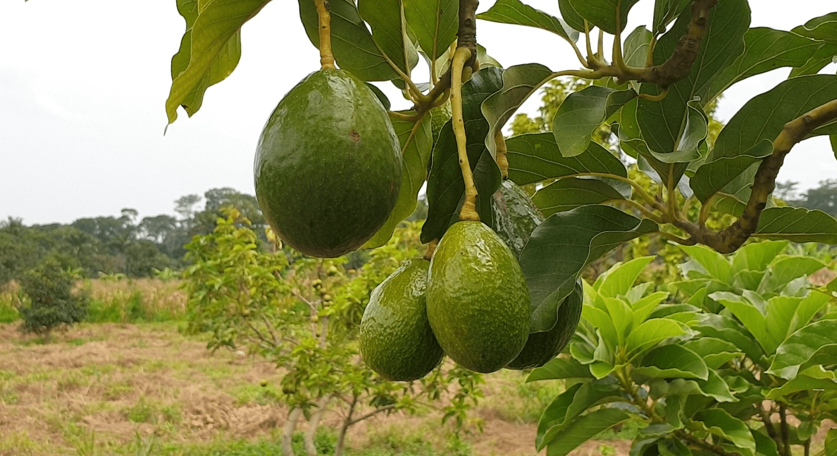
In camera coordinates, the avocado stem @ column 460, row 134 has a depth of 59.0 cm.
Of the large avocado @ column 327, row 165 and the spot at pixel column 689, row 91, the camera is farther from the spot at pixel column 689, row 91.
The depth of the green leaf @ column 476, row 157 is 66.3 cm.
